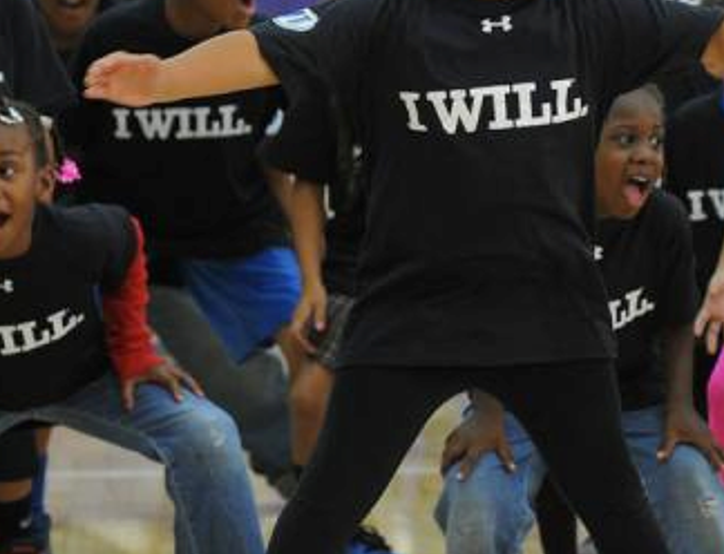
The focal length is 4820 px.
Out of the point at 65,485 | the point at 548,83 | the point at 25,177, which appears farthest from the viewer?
the point at 65,485

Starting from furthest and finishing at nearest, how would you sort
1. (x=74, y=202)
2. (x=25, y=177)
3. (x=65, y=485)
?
(x=65, y=485) → (x=74, y=202) → (x=25, y=177)

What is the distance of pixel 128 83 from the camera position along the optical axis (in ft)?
24.4

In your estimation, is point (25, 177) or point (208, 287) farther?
point (208, 287)

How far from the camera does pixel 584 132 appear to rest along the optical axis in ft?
25.9

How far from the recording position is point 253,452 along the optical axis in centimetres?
1238

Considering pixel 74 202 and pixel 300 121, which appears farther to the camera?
pixel 74 202

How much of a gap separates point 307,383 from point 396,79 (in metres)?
3.86

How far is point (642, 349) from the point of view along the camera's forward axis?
33.3ft

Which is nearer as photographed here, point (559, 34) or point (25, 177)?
point (559, 34)

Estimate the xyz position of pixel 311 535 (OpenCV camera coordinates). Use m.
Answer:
(-0.08, 0.42, 7.83)

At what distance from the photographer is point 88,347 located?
1011 cm

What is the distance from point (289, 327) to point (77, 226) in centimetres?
182

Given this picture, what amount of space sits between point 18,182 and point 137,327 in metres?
0.48

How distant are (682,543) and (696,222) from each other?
2.09 m

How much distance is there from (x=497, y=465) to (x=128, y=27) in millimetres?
2058

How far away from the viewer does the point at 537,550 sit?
40.4 feet

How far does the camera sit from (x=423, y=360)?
775 cm

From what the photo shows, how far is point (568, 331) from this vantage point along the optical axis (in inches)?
307

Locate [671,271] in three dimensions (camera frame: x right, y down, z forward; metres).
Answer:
(0.65, -0.01, 10.05)

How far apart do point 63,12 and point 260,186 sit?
1383 millimetres

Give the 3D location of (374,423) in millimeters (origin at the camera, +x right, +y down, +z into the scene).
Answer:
(20, 237, 7813)

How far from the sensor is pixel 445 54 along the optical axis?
25.3ft
